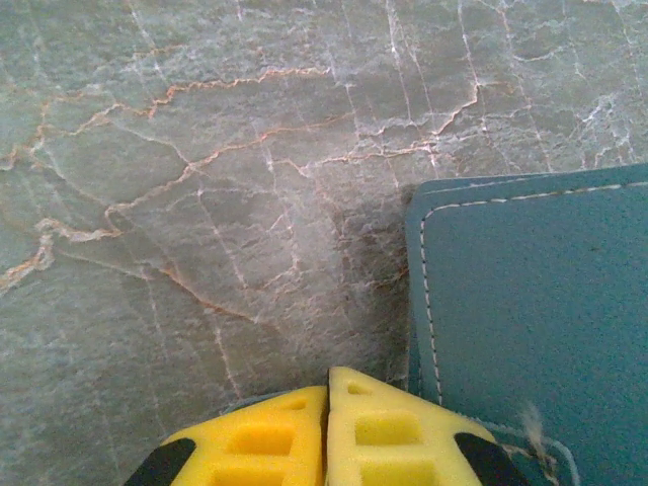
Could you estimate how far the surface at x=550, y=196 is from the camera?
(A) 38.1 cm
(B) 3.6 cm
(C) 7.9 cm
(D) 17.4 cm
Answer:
(C) 7.9 cm
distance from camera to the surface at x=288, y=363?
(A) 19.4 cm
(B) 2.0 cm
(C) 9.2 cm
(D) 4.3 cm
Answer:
(C) 9.2 cm
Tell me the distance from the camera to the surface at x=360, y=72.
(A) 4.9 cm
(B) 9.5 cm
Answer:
(B) 9.5 cm
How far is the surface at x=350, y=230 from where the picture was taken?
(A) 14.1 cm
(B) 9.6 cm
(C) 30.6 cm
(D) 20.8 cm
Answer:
(B) 9.6 cm
